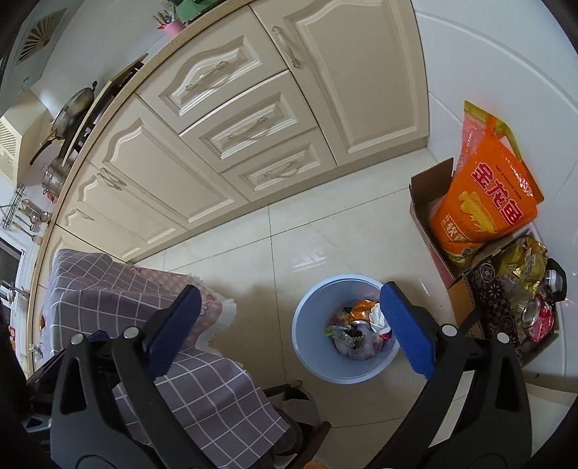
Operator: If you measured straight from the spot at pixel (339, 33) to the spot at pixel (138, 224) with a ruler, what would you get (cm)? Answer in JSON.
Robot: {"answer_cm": 122.3}
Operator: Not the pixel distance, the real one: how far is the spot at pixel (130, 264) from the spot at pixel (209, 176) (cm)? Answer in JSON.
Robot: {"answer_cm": 120.1}
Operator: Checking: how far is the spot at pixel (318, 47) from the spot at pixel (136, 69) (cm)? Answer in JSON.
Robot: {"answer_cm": 76.2}
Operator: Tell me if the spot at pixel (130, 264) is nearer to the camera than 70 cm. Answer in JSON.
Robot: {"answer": false}
